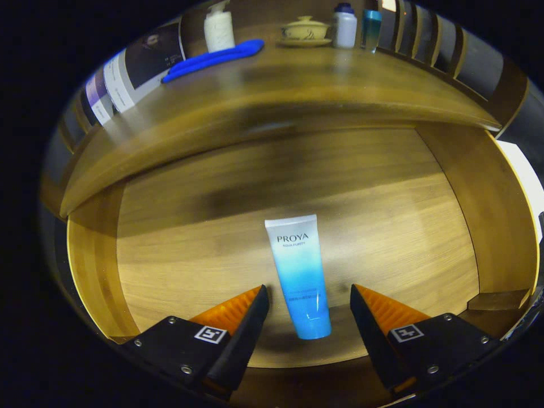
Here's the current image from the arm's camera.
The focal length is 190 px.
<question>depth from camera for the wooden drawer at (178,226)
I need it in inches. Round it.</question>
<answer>That's 8 inches.</answer>
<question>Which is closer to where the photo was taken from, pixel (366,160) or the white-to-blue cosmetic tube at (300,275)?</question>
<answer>The white-to-blue cosmetic tube at (300,275) is the nearer one.</answer>
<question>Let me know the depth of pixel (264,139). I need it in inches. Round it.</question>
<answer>Roughly 9 inches.</answer>
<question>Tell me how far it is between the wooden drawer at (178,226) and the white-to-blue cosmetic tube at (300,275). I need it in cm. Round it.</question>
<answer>roughly 15 centimetres</answer>
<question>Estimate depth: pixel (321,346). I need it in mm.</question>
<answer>Somewhere near 124 millimetres.</answer>
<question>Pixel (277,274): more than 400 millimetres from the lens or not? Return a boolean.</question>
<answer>false</answer>
